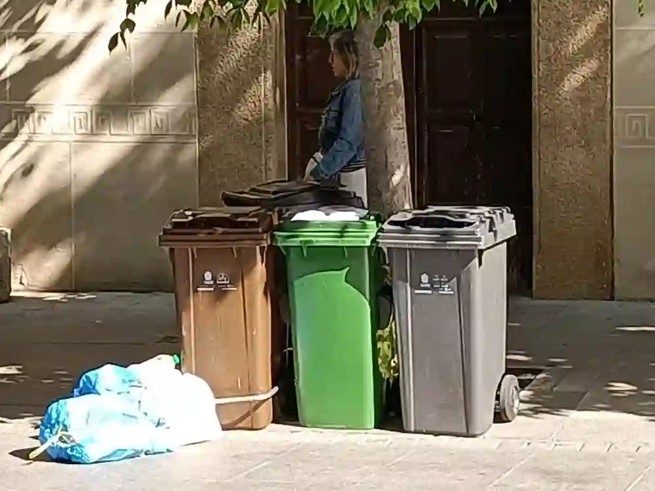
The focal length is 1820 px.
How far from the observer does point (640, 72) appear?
11.7 metres

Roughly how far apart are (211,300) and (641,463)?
2132 millimetres

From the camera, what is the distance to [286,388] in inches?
353

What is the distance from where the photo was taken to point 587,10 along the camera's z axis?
11.7 meters

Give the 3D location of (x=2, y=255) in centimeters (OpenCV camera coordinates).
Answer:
(-222, 7, 1248)

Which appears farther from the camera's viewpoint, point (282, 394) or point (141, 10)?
point (141, 10)

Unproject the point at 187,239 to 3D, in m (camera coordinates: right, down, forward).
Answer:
(-0.66, -0.03, 8.55)

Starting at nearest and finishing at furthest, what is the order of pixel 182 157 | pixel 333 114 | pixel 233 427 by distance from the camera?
pixel 233 427, pixel 333 114, pixel 182 157

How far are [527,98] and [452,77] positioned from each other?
1.78 ft

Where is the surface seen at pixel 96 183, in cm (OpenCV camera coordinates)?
(-162, -44, 1278)

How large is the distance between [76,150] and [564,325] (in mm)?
3742

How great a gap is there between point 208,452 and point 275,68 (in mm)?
4630

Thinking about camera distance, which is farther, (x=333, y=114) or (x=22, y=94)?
(x=22, y=94)

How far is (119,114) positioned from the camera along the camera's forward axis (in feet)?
41.6

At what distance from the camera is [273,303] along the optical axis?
8781mm

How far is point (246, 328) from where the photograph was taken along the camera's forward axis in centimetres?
861

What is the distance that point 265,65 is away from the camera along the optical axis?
12350mm

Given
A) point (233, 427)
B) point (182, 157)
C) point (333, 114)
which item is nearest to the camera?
point (233, 427)

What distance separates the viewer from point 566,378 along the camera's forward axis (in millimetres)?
9802

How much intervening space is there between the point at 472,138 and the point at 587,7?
53.4 inches

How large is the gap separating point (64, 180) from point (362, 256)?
4.82 meters

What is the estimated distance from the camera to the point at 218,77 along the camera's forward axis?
12.5 meters
